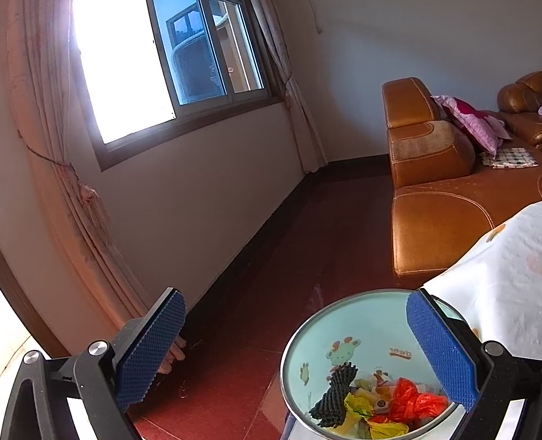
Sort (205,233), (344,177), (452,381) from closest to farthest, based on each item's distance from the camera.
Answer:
(452,381), (205,233), (344,177)

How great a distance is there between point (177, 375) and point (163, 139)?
1054 millimetres

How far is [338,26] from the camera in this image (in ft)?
6.908

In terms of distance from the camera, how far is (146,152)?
43.31 inches

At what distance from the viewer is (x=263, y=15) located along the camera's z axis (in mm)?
1929

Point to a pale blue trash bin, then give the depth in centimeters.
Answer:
(331, 350), 37.0 centimeters

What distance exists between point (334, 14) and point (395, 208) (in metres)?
2.209

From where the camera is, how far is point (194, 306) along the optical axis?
127.6cm

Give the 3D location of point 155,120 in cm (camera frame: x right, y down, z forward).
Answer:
(-58.0, -48.6, 123.0)

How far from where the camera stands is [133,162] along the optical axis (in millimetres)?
1042

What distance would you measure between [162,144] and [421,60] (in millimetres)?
2311

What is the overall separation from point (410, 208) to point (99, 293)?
112.4 cm

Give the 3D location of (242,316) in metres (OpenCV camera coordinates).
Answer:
(-0.143, 0.473, 1.304)

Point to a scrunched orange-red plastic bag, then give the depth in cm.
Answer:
(414, 402), 27.1 cm

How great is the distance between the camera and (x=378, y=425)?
249mm

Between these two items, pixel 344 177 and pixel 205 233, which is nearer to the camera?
pixel 205 233

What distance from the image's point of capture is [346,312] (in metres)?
0.358

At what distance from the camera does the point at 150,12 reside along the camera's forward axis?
43.17 inches

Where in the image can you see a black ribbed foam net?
(333,395)

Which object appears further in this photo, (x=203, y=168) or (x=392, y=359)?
(x=203, y=168)
